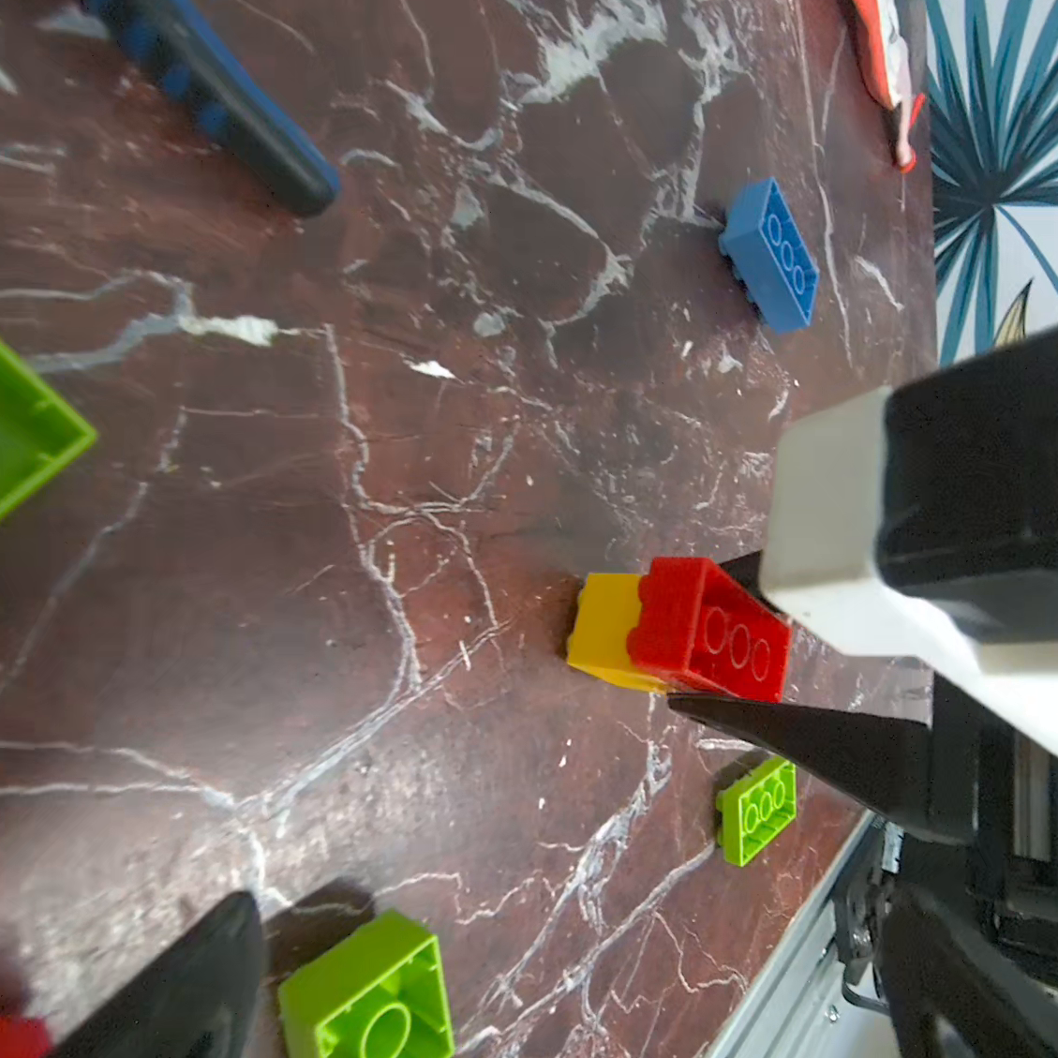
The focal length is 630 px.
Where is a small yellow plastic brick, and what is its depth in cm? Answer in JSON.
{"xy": [608, 612], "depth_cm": 21.5}
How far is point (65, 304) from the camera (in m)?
0.120
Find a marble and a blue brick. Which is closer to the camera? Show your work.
Marble: at (446, 397), depth: about 18.6 cm
Blue brick: at (771, 260), depth: about 30.1 cm
Compare the depths: 18.6 < 30.1
Answer: marble
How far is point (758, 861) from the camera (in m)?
0.342
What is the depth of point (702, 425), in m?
0.297
